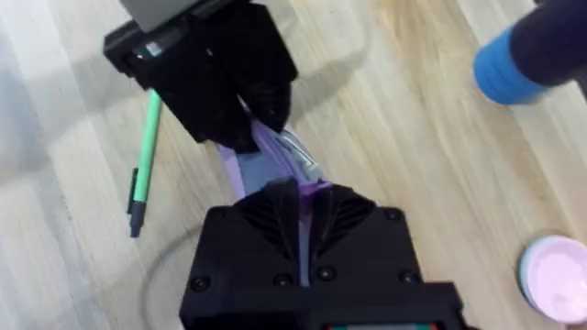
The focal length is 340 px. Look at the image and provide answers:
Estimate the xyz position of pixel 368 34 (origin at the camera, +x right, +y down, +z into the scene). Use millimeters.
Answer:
(77, -137, 365)

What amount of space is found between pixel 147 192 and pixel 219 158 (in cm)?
7.5

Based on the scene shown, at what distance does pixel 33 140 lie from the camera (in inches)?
12.62

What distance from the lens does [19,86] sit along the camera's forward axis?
32.7cm

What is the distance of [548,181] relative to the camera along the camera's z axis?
35.8cm

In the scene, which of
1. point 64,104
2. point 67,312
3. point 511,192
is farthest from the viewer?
point 511,192

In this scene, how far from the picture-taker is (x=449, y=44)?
14.61 inches

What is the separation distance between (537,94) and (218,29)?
1.060 ft

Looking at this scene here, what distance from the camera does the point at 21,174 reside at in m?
0.315

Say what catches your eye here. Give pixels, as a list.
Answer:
- purple zipper strip (303,198)

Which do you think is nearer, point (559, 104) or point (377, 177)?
point (377, 177)

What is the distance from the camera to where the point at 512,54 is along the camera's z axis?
0.312 meters

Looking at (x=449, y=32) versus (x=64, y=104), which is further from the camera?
(x=449, y=32)

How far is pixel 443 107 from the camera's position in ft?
1.180

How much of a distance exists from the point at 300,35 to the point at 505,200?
0.911 feet

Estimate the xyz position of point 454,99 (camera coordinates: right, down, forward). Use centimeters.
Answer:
(16.9, -6.6, 36.2)

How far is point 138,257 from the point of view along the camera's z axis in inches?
12.34
